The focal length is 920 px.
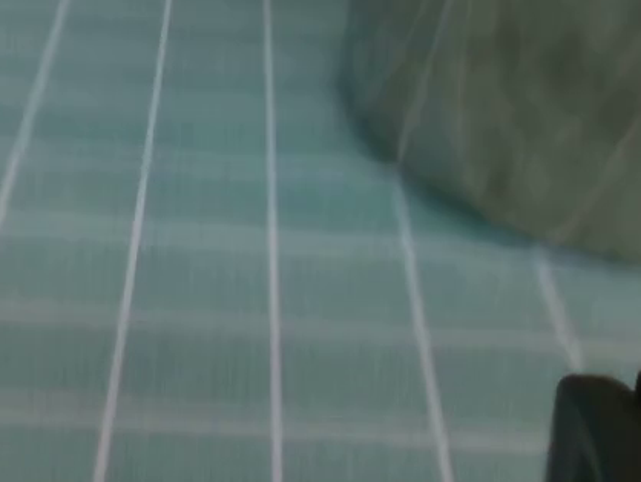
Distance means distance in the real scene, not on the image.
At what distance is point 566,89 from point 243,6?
0.737ft

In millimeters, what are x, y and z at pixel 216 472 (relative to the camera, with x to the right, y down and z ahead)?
(-31, 68, 274)

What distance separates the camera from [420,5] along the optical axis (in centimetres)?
33.0

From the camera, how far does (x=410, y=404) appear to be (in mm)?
302

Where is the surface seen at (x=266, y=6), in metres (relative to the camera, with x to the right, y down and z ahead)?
(-0.029, -0.124, 0.484)

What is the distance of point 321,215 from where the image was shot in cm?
36.6

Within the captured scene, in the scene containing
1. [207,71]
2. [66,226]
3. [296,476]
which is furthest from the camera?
[207,71]

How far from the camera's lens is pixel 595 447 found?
0.094m

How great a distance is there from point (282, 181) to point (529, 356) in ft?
0.394

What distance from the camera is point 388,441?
0.954 ft

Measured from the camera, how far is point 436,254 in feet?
1.174

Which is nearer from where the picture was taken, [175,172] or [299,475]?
[299,475]

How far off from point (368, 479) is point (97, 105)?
0.211 metres

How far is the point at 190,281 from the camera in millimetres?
330

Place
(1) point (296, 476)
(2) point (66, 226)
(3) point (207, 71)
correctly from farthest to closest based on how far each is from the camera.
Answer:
(3) point (207, 71) → (2) point (66, 226) → (1) point (296, 476)

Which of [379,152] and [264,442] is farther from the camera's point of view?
[379,152]

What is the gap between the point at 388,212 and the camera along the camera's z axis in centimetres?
37.2

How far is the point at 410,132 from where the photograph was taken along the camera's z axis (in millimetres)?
362

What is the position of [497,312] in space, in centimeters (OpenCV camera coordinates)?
(6.3, 2.6, 33.9)

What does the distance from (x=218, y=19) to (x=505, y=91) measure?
0.198 meters

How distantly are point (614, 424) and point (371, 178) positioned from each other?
0.292m

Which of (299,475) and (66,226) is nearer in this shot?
(299,475)

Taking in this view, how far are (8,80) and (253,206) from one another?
5.28 inches
